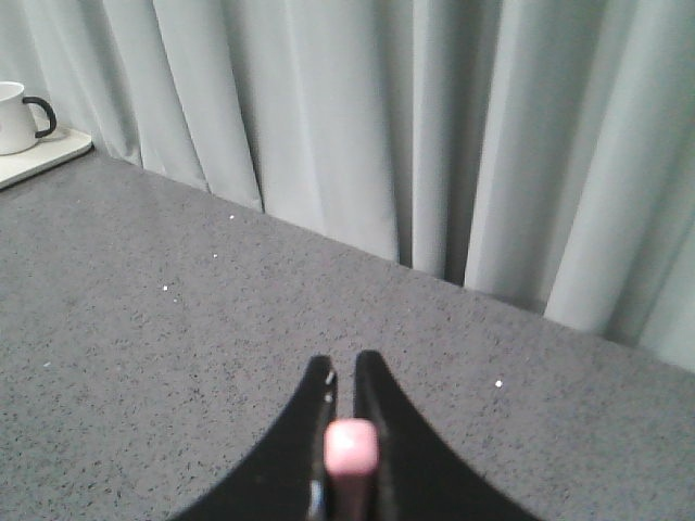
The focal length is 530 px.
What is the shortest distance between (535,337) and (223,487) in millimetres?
473

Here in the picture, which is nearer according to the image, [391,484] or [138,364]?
[391,484]

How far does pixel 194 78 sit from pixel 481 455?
480mm

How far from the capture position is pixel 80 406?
1.467ft

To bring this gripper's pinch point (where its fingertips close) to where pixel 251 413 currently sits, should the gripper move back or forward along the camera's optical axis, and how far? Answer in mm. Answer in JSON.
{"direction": "forward", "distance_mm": 320}

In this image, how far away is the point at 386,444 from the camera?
0.256 ft

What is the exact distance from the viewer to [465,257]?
1.913ft

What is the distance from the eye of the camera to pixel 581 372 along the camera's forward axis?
462 millimetres

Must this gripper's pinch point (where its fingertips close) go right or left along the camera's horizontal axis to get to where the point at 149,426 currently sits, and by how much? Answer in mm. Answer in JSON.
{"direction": "left", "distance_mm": 158}

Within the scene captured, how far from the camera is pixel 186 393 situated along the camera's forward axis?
1.492 ft

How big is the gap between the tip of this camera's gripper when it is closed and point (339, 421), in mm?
32

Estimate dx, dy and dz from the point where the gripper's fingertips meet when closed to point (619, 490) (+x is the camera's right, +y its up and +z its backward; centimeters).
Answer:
(19.0, -13.8, -26.1)

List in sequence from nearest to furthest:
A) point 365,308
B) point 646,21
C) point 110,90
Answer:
point 646,21 → point 365,308 → point 110,90

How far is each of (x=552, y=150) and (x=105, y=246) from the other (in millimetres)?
495

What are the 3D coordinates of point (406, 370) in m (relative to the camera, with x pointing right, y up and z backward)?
(0.055, -0.107, -0.468)

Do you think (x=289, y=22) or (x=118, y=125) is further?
(x=118, y=125)

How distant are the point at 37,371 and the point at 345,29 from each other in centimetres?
40.4

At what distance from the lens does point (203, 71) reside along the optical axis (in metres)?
0.587

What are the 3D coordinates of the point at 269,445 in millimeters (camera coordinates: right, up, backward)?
(-11, -29, -78)

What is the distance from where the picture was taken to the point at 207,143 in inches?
25.88

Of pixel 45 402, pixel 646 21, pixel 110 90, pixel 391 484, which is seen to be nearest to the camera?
pixel 391 484

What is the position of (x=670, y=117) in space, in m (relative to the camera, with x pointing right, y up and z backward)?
(0.232, 0.092, -0.383)

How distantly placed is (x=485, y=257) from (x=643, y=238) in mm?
140

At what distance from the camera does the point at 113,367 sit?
48.0cm

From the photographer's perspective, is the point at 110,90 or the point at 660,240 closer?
the point at 660,240

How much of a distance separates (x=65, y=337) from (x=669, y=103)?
0.542 metres

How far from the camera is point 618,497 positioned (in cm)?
37.3
